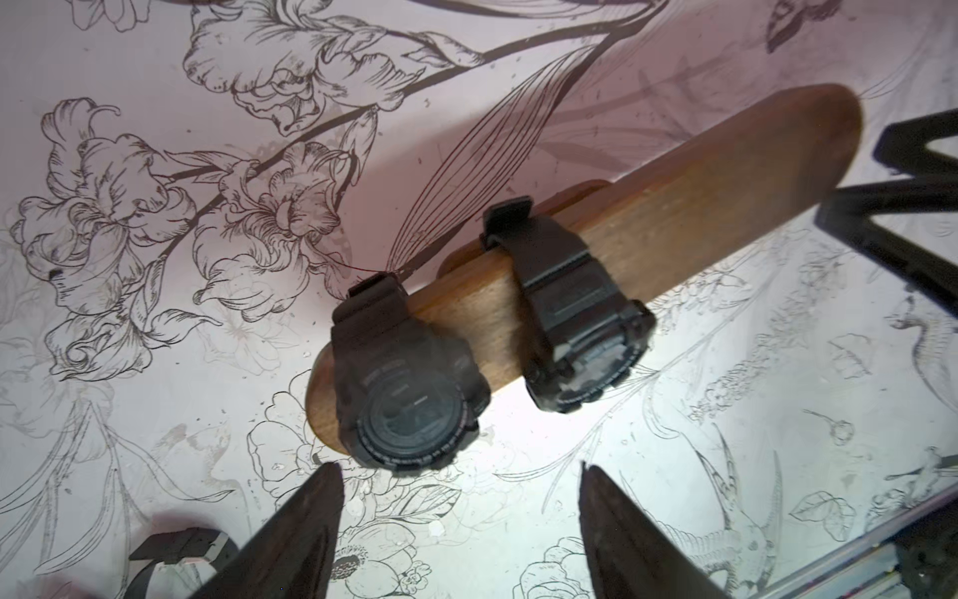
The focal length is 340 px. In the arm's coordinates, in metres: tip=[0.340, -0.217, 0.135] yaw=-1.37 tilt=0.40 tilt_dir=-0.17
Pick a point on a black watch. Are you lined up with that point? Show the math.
Black watch: pixel (409, 394)
Going straight down, the gripper lands at: (455, 448)
Gap right in the image ≈ -0.014 m
Gap up in the image ≈ 0.019 m
Image right, in the arm's axes = (cos(yaw), sin(yaw)) = (cos(-1.37), sin(-1.37)) = (0.199, -0.980)
Image up, in the arm's axes = (-sin(yaw), cos(yaw)) = (0.980, 0.199)
Move = gap right × image right + gap up × image up = -0.014 × (0.199, -0.980) + 0.019 × (0.980, 0.199) = (0.016, 0.018) m
Target = tip + move = (0.340, -0.217) + (0.016, 0.018) = (0.356, -0.199) m
Distance to move = √(0.016² + 0.018²) = 0.024 m
Lined up (within 0.02 m)? 0.024 ≥ 0.02, so no
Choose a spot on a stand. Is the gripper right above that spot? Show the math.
Stand: pixel (674, 223)
Going straight down, the gripper lands at: (455, 448)
Gap right in the image ≈ 0.090 m
Gap up in the image ≈ 0.071 m
Image right, in the arm's axes = (cos(yaw), sin(yaw)) = (cos(-1.37), sin(-1.37)) = (0.199, -0.980)
Image up, in the arm's axes = (-sin(yaw), cos(yaw)) = (0.980, 0.199)
Move = gap right × image right + gap up × image up = 0.090 × (0.199, -0.980) + 0.071 × (0.980, 0.199) = (0.087, -0.074) m
Target = tip + move = (0.340, -0.217) + (0.087, -0.074) = (0.427, -0.291) m
Distance to move = √(0.087² + (-0.074)²) = 0.114 m
Lined up (within 0.02 m)? 0.114 ≥ 0.02, so no
